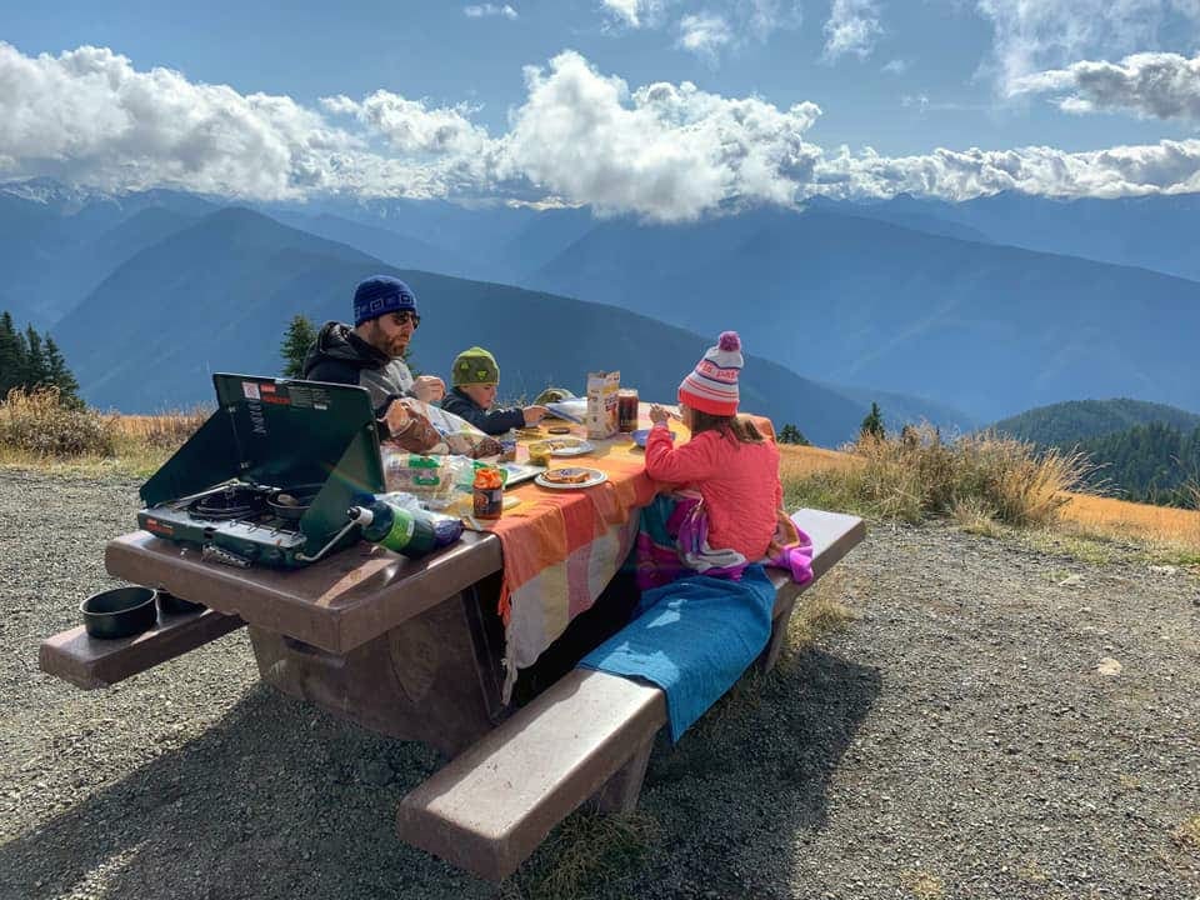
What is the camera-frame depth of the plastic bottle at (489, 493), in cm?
250.6
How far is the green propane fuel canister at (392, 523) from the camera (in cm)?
211.1
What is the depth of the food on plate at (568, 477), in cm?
291.5
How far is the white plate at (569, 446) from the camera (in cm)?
339.6
